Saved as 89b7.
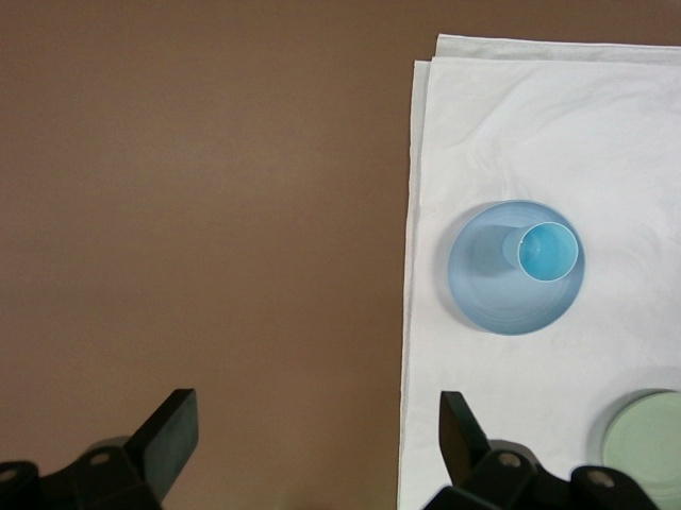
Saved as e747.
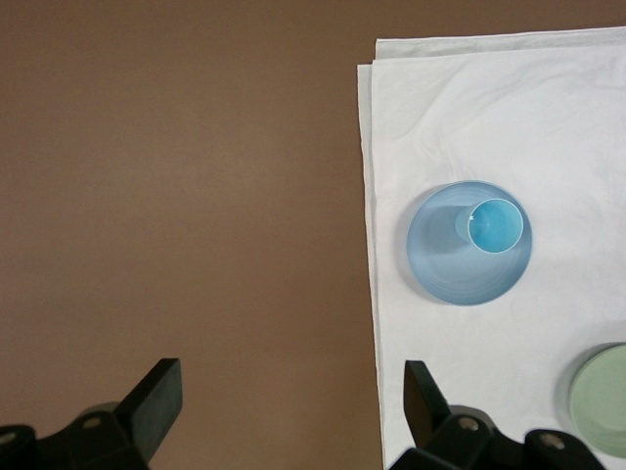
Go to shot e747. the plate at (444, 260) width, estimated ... 7.7 inches
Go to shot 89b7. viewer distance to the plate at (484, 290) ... 24.0 inches
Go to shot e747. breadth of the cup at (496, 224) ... 3.8 inches
